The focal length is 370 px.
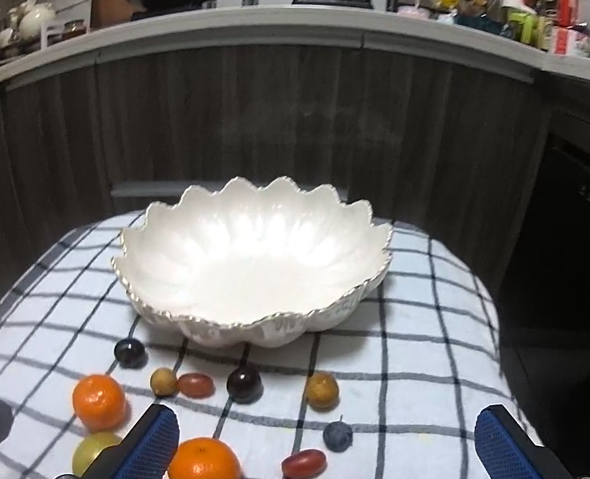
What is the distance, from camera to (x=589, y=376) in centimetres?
40.8

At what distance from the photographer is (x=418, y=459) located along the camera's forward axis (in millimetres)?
208

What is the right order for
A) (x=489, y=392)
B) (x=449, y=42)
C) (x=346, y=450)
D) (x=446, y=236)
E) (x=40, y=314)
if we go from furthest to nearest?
(x=446, y=236)
(x=449, y=42)
(x=40, y=314)
(x=489, y=392)
(x=346, y=450)

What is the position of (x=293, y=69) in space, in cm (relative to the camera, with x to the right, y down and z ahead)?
(-0.9, -34.0, 67.6)

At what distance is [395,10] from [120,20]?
0.973 m

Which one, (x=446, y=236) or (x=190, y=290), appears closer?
(x=190, y=290)

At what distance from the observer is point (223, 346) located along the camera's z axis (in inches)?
11.35

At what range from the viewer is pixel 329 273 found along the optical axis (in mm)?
408

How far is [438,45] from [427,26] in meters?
0.051

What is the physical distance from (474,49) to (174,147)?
0.660m

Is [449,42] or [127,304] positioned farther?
[449,42]

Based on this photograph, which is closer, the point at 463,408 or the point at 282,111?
the point at 463,408

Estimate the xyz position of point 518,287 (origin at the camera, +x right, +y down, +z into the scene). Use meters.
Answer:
(0.493, 0.091, 0.700)

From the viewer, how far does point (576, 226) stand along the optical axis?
19.64 inches

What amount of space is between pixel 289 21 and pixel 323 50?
90mm

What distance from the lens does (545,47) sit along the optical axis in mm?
656

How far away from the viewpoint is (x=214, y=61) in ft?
2.236

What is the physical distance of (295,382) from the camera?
0.281m

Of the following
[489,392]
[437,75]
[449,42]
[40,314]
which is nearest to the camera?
[489,392]

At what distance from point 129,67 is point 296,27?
1.219ft

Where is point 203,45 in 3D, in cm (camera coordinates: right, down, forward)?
(-19.2, -40.4, 66.7)

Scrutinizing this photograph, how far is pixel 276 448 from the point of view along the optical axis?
226 mm

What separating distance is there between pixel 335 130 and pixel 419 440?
24.46 inches
